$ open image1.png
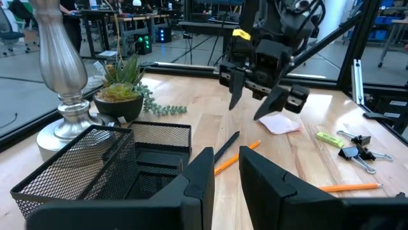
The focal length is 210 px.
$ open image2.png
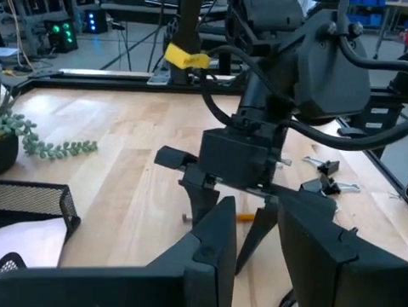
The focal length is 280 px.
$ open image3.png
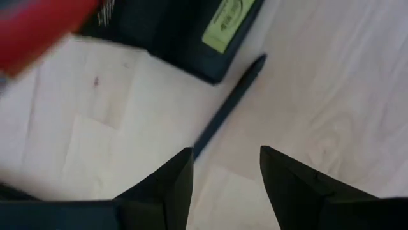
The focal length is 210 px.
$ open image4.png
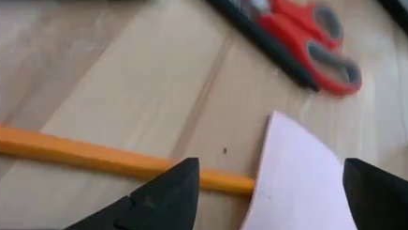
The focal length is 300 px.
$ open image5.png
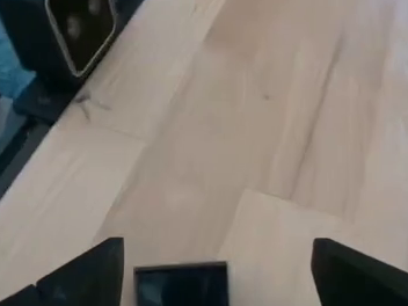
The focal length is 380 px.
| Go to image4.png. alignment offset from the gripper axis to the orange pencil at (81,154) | left 5.7 cm, up 1.5 cm |
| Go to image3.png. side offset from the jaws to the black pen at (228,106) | right 0.9 cm |
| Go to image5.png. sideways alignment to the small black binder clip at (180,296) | left 1.1 cm |
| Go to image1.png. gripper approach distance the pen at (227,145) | 24.3 cm |
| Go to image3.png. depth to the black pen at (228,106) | 17.3 cm |
